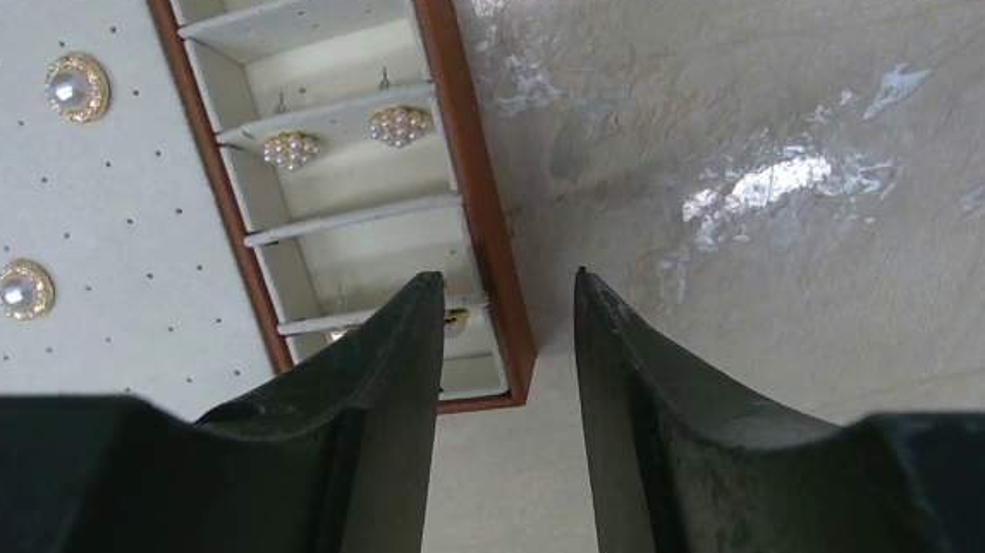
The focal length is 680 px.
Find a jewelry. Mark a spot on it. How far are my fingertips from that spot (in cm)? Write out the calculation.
Where the fingertips would meet: pixel (505, 286), depth ≈ 14.9 cm
Jewelry: pixel (23, 284), depth ≈ 17.2 cm
Ahead = object depth − fingertip depth = 17.2 − 14.9 = 2.3 cm
Right of the fingertips ≈ -12.4 cm
Down from the fingertips ≈ 0.3 cm
Total distance = √(ahead² + right² + down²) = √(2.3² + (-12.4)² + 0.3²) = 12.6 cm
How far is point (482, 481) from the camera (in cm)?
19.8
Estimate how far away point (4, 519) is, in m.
0.03
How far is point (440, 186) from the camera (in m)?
0.17
